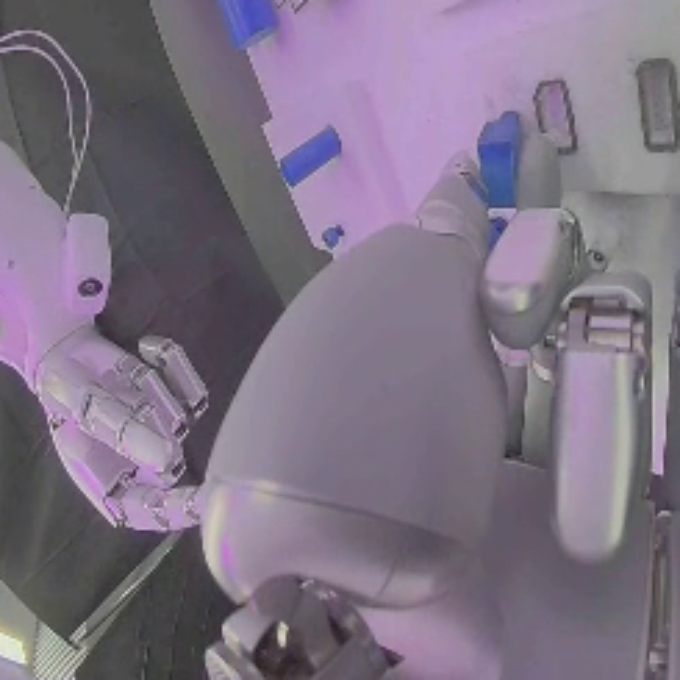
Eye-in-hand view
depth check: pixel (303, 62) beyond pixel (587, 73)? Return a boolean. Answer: true
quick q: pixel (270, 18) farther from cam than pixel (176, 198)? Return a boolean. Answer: false
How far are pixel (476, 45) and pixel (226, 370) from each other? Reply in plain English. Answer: I'd say 121.6 centimetres.
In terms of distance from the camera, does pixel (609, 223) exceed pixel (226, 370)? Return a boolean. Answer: false
